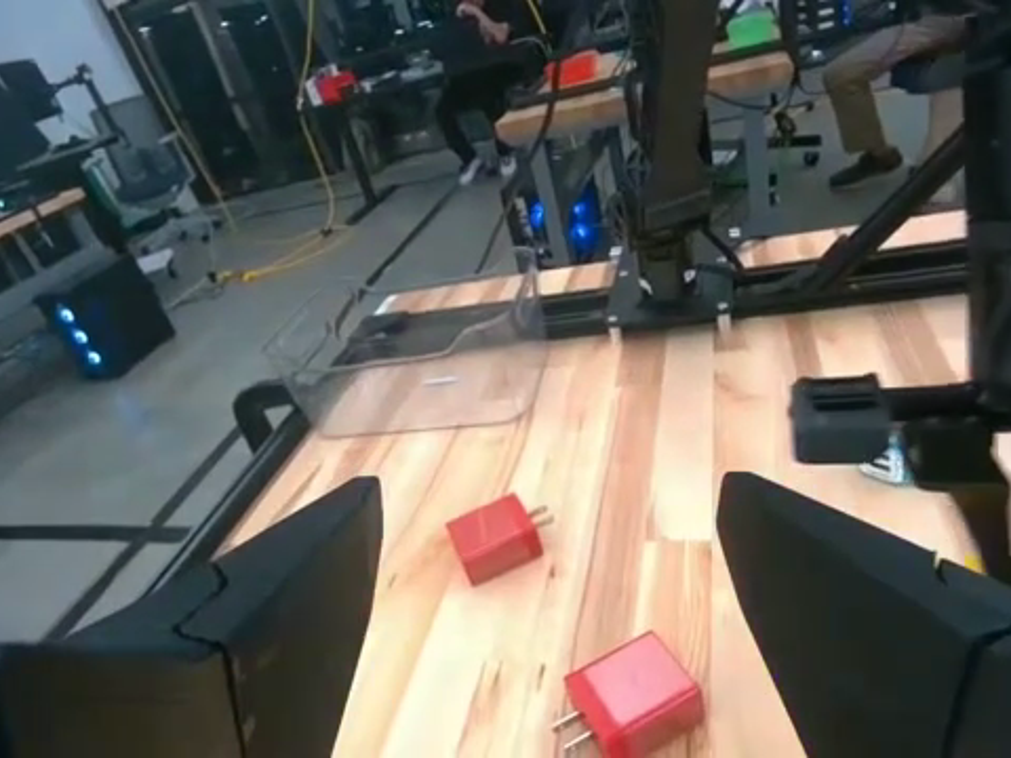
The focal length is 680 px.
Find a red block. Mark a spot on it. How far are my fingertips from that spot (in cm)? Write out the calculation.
Where the fingertips would meet: pixel (560, 505), depth: about 11.0 cm
Red block: pixel (496, 535), depth: about 46.8 cm
Ahead = object depth - fingertip depth = 46.8 - 11.0 = 35.8 cm
Right of the fingertips: about -1.1 cm
Down from the fingertips: about 8.3 cm
Total distance = sqrt(ahead^2 + right^2 + down^2) = sqrt(35.8^2 + (-1.1)^2 + 8.3^2) = 36.8 cm
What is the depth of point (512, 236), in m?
2.92
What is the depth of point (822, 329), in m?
0.62
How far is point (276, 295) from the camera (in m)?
4.22
